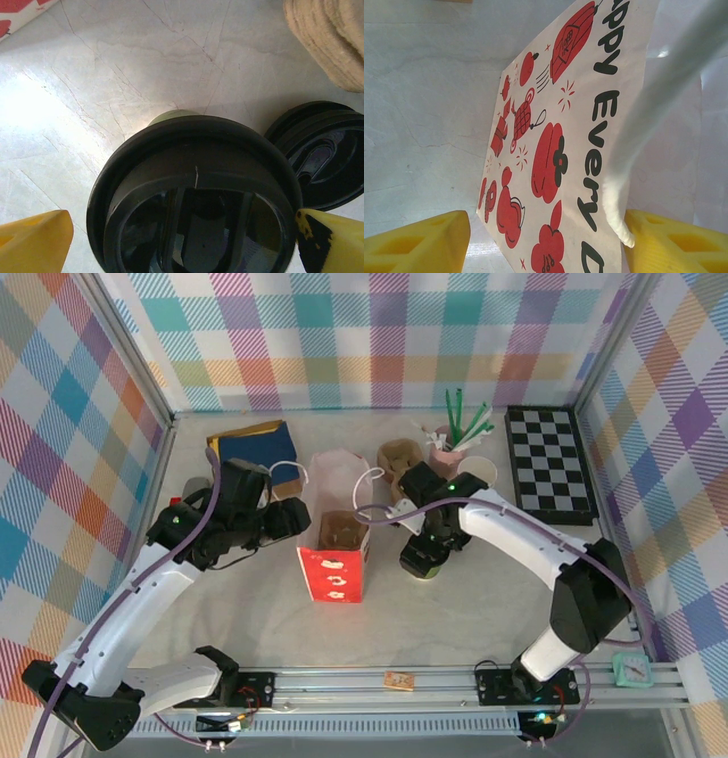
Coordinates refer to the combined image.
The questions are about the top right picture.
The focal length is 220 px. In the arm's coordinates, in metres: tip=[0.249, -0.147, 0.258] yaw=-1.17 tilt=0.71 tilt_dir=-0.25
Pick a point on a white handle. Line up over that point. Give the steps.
White handle: at (620, 193)
Where the gripper would land: (462, 177)
Gap right in the picture ~ 0.023 m
Gap up in the picture ~ 0.012 m, after correcting for the viewing angle (in raw pixels, the point is below the landing spot)
Picture right, in the arm's axes = (cos(yaw), sin(yaw)) = (cos(-1.17), sin(-1.17)) = (0.390, -0.921)
Picture up, in the arm's axes = (-sin(yaw), cos(yaw)) = (0.921, 0.390)
Move = gap right * picture right + gap up * picture up = 0.023 * (0.390, -0.921) + 0.012 * (0.921, 0.390) = (0.020, -0.017) m
Target = tip + move = (0.249, -0.147) + (0.020, -0.017) = (0.269, -0.164) m
Length of the move = sqrt(0.020**2 + (-0.017)**2) = 0.026 m
Lined up before moving (within 0.02 m)? 0.026 >= 0.02, so no
